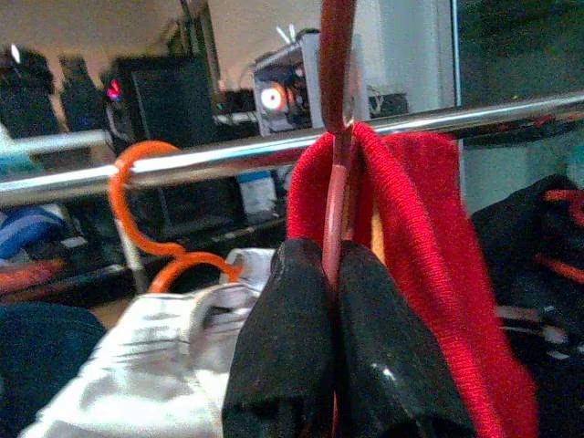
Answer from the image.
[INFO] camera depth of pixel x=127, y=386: 7 inches
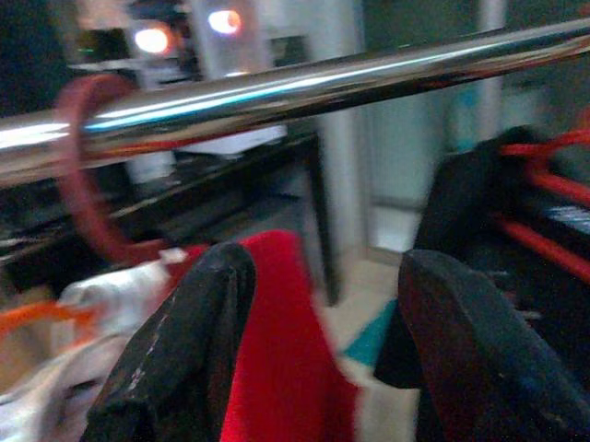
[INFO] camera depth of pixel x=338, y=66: 6 inches
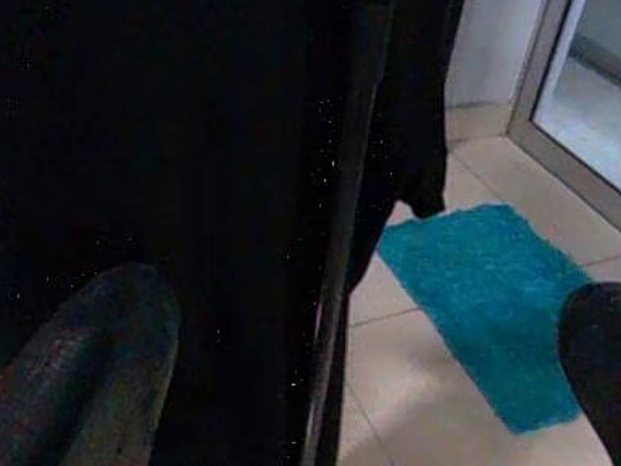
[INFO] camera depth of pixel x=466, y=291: 45 inches
